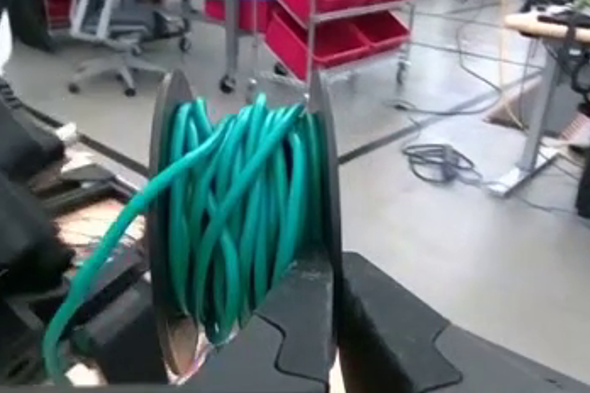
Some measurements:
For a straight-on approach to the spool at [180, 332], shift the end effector 3 cm to the left and 1 cm down.
